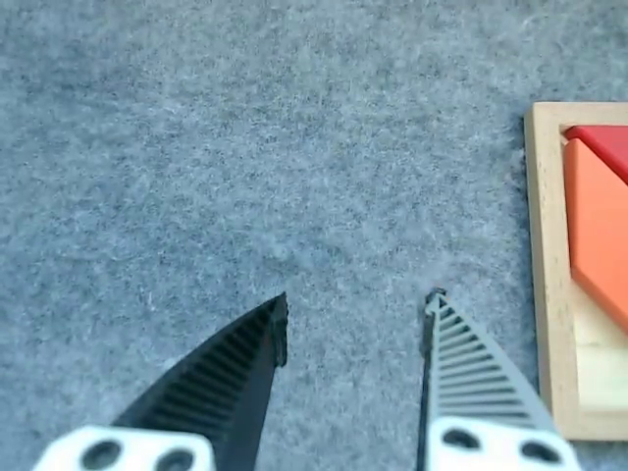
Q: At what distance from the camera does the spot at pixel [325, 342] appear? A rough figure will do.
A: 16cm
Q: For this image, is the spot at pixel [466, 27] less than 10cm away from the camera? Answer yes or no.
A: no
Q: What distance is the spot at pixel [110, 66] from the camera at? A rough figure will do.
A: 18cm
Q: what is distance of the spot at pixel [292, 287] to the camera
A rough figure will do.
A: 16cm
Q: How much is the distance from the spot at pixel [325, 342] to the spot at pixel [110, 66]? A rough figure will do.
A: 14cm
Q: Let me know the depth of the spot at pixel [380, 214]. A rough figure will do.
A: 17cm
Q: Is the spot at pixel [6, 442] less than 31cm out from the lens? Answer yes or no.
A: yes
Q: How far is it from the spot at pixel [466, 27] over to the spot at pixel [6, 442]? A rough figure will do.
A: 24cm
